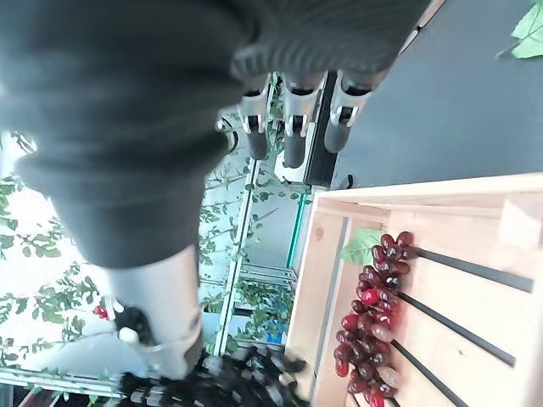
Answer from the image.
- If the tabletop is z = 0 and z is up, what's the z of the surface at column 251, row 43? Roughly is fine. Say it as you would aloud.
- twenty-six centimetres
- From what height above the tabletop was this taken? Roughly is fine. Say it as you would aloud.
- twenty-six centimetres
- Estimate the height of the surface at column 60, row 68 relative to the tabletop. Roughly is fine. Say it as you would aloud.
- twenty-nine centimetres
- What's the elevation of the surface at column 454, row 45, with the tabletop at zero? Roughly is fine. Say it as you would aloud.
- zero centimetres
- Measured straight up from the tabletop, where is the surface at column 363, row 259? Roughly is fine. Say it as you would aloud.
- three centimetres
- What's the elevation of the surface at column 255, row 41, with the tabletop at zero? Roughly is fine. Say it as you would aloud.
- twenty-six centimetres
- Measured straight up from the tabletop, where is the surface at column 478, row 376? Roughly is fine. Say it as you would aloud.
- zero centimetres
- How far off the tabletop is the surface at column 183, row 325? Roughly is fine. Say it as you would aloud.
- twenty-seven centimetres
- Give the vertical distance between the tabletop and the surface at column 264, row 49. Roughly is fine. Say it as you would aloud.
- twenty-six centimetres
